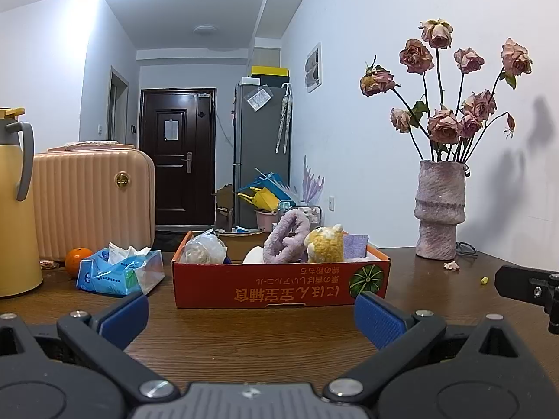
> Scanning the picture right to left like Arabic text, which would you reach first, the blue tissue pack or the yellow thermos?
the blue tissue pack
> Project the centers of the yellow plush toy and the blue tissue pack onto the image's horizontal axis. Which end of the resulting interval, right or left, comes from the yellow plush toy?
right
